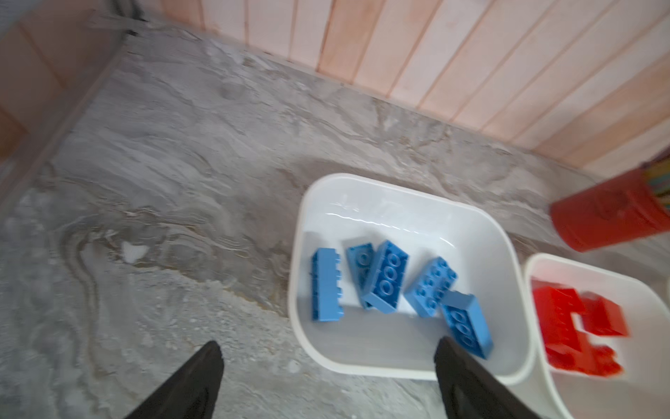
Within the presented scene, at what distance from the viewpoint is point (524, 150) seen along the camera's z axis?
479 mm

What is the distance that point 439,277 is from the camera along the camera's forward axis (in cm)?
27.0

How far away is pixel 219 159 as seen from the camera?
0.894 feet

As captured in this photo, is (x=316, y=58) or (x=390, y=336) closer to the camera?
(x=390, y=336)

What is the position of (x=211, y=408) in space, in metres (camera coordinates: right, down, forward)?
(-0.044, 0.066, 0.081)

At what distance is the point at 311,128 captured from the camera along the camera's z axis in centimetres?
33.3

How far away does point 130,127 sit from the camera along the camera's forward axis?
10.04 inches

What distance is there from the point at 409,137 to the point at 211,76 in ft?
0.988

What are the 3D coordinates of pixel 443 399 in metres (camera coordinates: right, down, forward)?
(0.041, 0.066, 0.088)

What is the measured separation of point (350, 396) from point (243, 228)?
185 mm

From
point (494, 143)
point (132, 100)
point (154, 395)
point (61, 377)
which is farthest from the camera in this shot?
point (494, 143)

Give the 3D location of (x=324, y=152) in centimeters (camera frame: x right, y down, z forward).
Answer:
(-1.6, -7.2, 32.3)

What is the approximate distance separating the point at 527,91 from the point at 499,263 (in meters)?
0.300

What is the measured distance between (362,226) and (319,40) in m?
0.258

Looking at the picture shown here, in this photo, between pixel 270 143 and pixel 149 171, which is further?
pixel 270 143

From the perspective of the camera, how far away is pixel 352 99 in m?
0.383

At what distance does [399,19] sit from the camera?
32.4cm

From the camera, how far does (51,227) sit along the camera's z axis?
19.9cm

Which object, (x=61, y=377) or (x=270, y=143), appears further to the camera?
(x=270, y=143)

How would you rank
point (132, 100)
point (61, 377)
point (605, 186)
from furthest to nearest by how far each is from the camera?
point (605, 186) > point (132, 100) > point (61, 377)

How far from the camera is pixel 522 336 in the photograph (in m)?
0.232

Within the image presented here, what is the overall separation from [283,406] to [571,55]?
1.814ft

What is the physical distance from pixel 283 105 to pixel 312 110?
0.136ft
